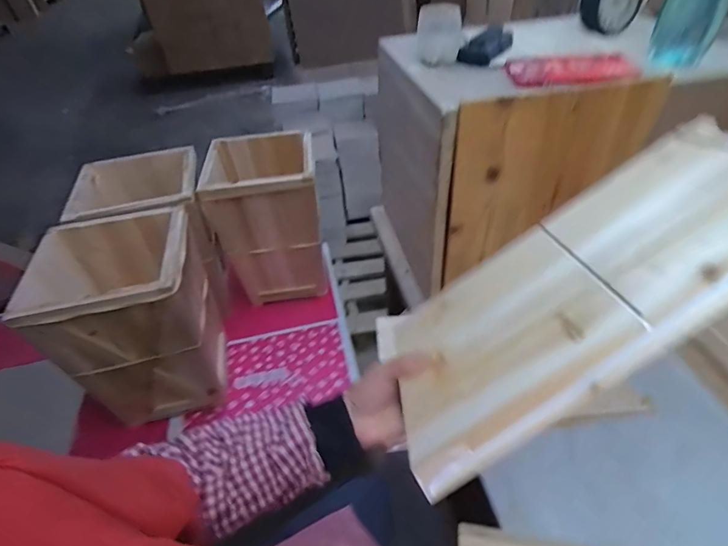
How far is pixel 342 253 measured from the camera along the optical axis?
1.822 meters

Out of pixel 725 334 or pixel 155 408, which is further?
pixel 155 408

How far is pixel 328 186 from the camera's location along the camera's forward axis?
5.249ft

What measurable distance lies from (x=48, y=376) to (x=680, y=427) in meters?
1.886

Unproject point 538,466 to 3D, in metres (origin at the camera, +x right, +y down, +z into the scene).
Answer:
(0.218, 0.242, 0.521)

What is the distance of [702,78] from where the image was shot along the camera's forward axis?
57.0 centimetres

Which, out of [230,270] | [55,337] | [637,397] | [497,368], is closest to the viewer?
[497,368]

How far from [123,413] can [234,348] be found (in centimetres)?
26.7

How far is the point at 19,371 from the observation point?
153.2cm

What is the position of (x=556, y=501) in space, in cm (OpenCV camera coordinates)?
(23.2, 27.5, 50.0)

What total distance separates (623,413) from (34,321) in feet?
2.851

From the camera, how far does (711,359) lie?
0.588 m

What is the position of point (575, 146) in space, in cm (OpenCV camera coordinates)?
(28.4, -17.0, 56.3)

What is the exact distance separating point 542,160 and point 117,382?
2.732 feet

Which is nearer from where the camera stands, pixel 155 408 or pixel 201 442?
pixel 201 442

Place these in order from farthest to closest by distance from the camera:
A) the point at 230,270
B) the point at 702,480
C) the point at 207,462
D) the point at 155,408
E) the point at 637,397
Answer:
1. the point at 230,270
2. the point at 155,408
3. the point at 637,397
4. the point at 702,480
5. the point at 207,462

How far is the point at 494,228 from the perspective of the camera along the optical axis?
63.5 centimetres

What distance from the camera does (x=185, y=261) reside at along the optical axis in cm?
79.1

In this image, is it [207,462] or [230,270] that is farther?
[230,270]

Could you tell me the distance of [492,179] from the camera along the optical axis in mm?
583

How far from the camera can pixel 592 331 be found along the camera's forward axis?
0.300 metres

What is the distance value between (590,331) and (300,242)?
0.822m

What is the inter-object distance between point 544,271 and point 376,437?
22.9cm
